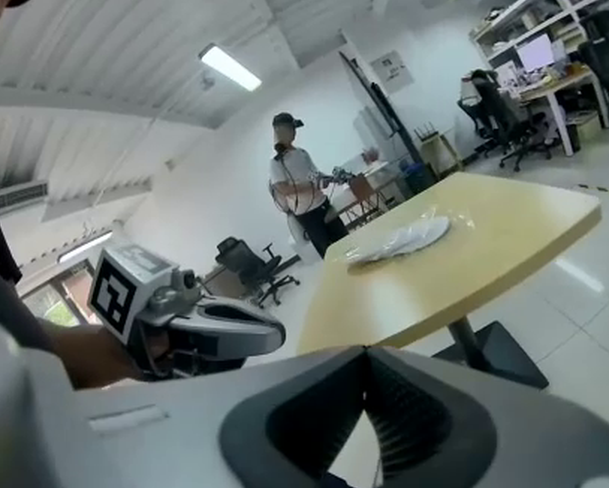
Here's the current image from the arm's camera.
Is the point at (416, 45) set back farther from the camera than the point at (175, 172)? Yes or no?
Answer:
no
the camera and the point at (226, 276) less than 2.5 meters apart? Yes or no?
Answer:
no
Which one is more distant from the lens: the point at (457, 38) or the point at (487, 327)?
Answer:
point at (457, 38)
Checking: how far is the point at (430, 108) from my camera right now? Give it in m. Digits only.
Answer:
2.69
